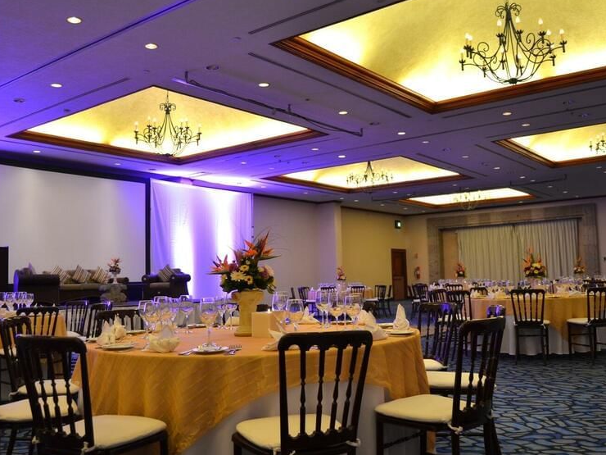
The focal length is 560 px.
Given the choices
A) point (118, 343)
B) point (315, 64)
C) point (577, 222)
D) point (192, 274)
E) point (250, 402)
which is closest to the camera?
point (250, 402)

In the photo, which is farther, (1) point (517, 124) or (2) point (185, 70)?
(1) point (517, 124)

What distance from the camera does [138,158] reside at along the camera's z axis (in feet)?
38.1

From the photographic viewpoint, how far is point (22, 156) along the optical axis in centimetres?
1130

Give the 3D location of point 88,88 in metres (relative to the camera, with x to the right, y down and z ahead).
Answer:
(-2.87, -1.86, 7.46)

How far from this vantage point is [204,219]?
604 inches

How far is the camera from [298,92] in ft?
25.4

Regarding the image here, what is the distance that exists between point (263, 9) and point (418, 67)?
349 cm

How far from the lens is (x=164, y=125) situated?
10.3 meters

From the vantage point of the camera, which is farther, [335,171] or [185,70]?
[335,171]

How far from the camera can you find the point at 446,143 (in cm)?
1088

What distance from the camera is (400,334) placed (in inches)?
135

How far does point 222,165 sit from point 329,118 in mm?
4186

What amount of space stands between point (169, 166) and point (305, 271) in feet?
24.6

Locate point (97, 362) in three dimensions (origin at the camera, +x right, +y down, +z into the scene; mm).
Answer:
(-1091, 718, 2981)

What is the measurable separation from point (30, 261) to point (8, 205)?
48.4 inches

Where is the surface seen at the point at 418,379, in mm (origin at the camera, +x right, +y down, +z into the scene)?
(668, 874, 3266)

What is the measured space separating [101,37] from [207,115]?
5.44 m

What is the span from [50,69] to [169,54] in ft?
5.04

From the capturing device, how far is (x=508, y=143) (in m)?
11.4

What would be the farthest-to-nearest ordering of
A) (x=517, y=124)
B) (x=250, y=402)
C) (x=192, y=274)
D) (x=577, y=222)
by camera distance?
(x=577, y=222) > (x=192, y=274) > (x=517, y=124) > (x=250, y=402)

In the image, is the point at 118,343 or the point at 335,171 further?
the point at 335,171

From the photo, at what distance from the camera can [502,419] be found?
15.3ft
